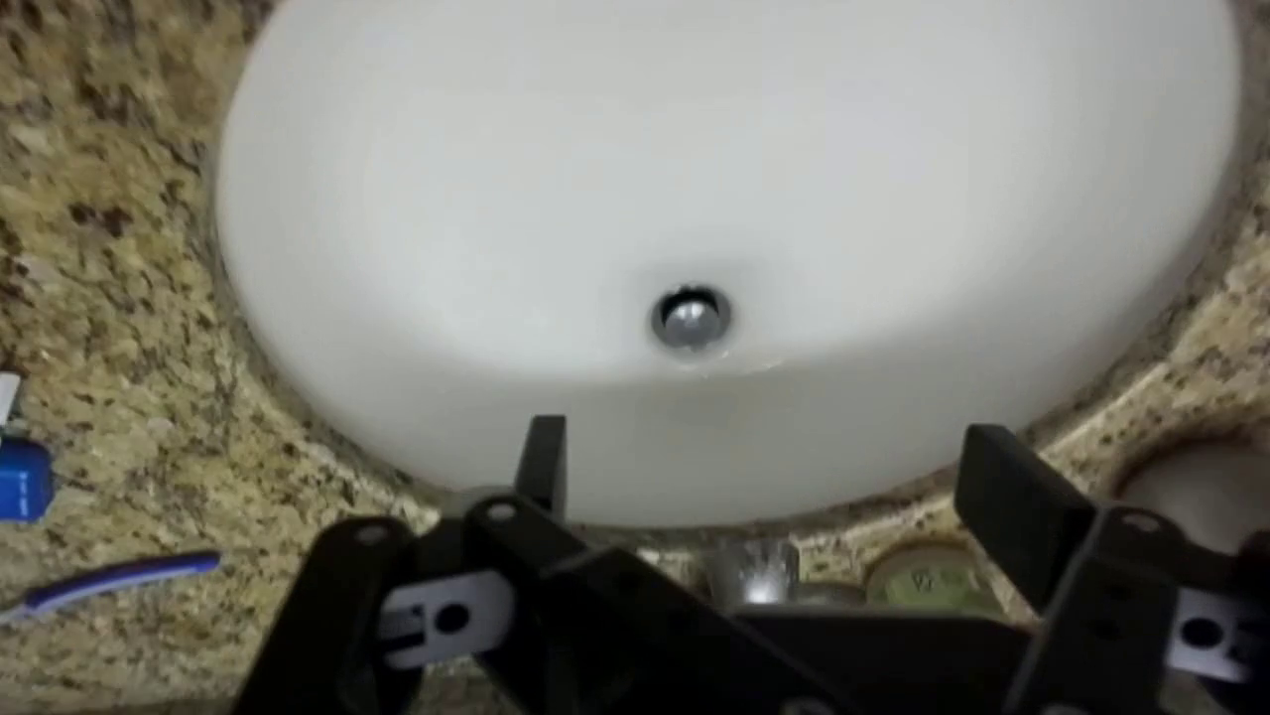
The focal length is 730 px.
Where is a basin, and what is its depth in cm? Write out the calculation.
Position in the image: (695, 149)
Opposite edges: (225, 263), (1193, 263)
Apparent size = 1193 − 225 = 968 px
Real size ≈ 41.0 cm
Depth = focal length × real size / apparent size = 730 × 41.0 / 968 = 30.9 cm
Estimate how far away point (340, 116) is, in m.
0.272
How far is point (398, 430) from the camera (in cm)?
37.4
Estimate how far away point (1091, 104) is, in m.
0.284
